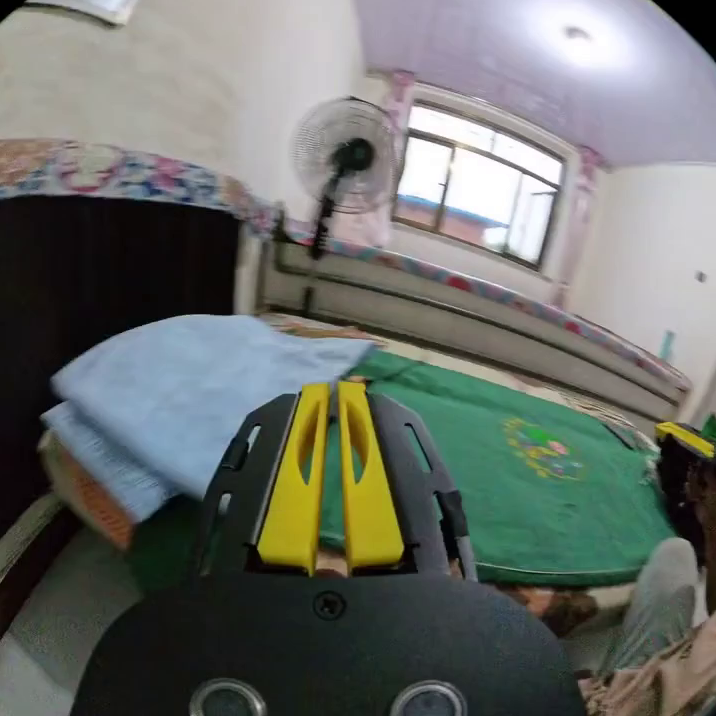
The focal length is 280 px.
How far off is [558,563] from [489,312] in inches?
57.91

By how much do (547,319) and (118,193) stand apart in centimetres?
206.5

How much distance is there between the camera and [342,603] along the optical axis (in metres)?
0.042

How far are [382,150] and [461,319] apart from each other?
103.3 cm

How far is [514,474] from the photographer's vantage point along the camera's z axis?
0.571 m

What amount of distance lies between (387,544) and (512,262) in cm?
406.8

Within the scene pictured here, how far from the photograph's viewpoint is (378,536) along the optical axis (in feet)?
0.201

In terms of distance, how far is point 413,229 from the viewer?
11.066 ft

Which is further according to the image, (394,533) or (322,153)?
(322,153)

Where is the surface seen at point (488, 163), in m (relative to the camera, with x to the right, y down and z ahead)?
(1.726, -2.579, 3.040)

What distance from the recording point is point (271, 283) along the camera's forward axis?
1.706 m

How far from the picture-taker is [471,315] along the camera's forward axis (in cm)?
161.5

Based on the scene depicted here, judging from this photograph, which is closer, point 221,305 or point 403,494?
point 403,494

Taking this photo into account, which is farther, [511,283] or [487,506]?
[511,283]

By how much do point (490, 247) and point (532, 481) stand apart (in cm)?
368.4

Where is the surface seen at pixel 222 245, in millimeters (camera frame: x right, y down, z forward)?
(-496, -433, 943)

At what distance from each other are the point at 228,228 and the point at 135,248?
0.456m

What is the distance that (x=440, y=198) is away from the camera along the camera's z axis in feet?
10.863

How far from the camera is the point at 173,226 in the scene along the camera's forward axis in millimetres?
663

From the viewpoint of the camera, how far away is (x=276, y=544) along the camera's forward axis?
0.057 m

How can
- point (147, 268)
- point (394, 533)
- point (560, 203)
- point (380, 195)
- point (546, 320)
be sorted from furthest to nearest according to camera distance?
point (560, 203), point (546, 320), point (380, 195), point (147, 268), point (394, 533)

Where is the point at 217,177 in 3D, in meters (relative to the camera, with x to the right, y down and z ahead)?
(-0.469, -0.643, 0.802)

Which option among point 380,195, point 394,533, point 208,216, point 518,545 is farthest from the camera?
point 380,195
